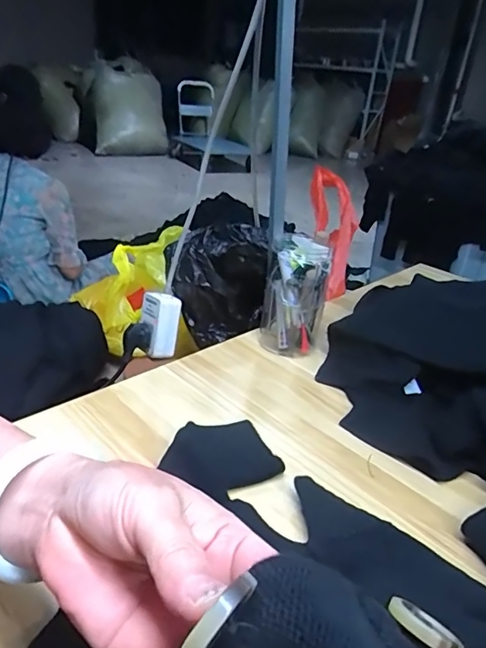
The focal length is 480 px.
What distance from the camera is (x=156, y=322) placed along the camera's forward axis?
2.257 feet

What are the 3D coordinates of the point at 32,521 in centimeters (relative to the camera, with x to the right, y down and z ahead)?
(-9.5, 8.9, 21.6)

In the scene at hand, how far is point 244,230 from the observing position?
0.700m

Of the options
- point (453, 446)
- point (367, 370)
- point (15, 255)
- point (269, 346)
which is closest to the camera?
point (453, 446)

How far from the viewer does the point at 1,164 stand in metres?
1.410

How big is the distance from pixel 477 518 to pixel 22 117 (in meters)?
1.511

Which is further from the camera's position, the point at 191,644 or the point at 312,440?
the point at 312,440

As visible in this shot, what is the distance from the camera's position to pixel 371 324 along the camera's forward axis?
24.71 inches

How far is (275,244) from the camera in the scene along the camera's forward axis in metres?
0.638

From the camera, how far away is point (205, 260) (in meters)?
0.674

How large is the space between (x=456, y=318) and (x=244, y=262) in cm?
29.8

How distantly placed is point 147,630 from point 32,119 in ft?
5.010

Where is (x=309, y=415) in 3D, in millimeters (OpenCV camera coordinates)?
(77, 106, 556)

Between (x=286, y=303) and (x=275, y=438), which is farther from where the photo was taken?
(x=286, y=303)

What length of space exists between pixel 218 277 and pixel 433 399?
0.325 metres

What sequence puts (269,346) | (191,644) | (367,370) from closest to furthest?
(191,644), (367,370), (269,346)

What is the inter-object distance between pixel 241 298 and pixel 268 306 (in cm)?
7.0

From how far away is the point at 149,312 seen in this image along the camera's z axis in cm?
69.7

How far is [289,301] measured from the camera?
63.3cm

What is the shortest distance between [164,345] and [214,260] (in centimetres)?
14.3

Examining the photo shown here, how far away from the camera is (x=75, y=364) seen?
865 mm

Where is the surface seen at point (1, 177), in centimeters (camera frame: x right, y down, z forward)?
(-70.4, -42.7, 140.1)

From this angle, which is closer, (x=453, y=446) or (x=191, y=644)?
(x=191, y=644)
